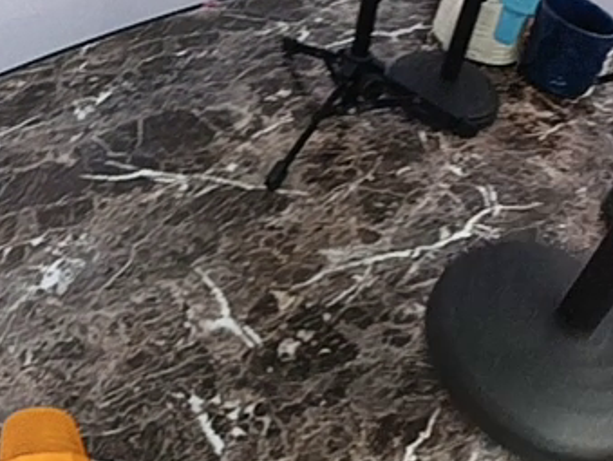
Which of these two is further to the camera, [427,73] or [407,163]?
[427,73]

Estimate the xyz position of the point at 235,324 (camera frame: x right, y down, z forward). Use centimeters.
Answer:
(-4.4, 5.8, 38.0)

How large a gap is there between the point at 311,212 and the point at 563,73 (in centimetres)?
32.9

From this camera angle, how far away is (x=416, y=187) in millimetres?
483

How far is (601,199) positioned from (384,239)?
21.9 centimetres

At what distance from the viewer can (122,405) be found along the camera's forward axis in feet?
1.09

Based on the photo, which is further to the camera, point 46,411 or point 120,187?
point 120,187

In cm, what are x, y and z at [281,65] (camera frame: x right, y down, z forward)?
(-2.3, -15.5, 57.1)

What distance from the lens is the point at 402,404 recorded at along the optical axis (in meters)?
0.36

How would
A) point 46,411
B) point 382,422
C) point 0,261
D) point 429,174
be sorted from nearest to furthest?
1. point 46,411
2. point 382,422
3. point 0,261
4. point 429,174

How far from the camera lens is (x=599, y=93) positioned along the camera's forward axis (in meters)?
0.63

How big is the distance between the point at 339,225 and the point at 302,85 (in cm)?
16.8

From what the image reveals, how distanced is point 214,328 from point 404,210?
0.17 metres

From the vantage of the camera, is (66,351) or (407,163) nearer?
(66,351)

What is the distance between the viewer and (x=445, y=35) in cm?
61.3

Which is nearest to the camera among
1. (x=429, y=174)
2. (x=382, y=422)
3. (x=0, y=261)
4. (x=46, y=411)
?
(x=46, y=411)

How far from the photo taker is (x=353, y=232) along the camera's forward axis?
444 mm

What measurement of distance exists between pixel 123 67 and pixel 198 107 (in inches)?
3.63

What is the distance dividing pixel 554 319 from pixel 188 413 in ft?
0.69

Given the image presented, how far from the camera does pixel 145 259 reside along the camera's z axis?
404 mm

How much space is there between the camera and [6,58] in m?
0.53

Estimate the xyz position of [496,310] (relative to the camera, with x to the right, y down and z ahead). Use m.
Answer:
(0.071, 0.029, 0.224)

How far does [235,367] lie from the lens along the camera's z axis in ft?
1.18
